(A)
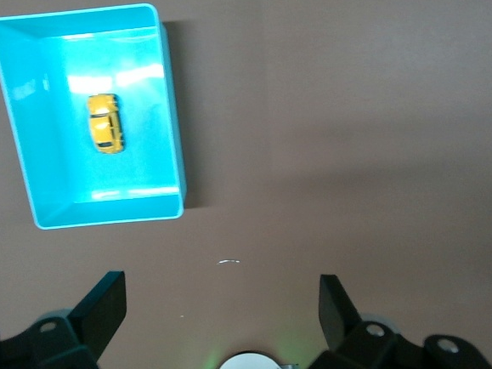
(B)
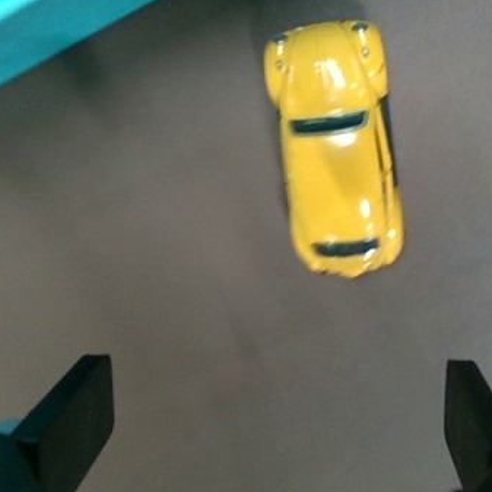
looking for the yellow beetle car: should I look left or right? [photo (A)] left
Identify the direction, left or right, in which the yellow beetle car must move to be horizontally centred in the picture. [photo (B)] left
